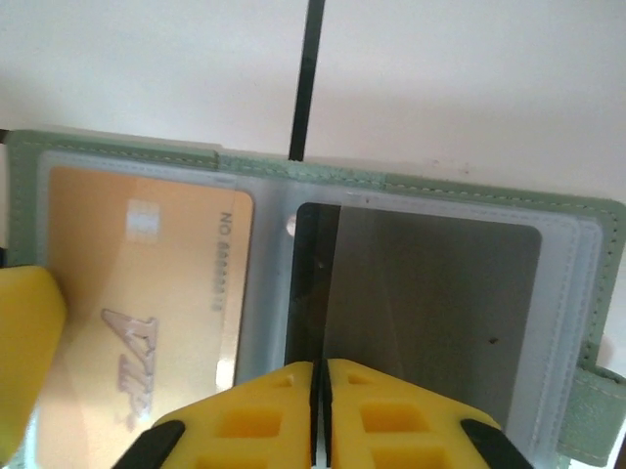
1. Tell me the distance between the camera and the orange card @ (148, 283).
around 10.6cm
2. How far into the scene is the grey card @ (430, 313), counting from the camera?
around 9.7cm
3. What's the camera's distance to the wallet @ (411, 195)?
around 9.5cm
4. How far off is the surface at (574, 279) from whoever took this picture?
around 9.5cm
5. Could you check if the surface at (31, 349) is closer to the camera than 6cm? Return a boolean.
false
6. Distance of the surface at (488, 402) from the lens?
around 9.8cm
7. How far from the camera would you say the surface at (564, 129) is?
around 9.1cm
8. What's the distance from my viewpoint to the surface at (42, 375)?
around 9.2cm
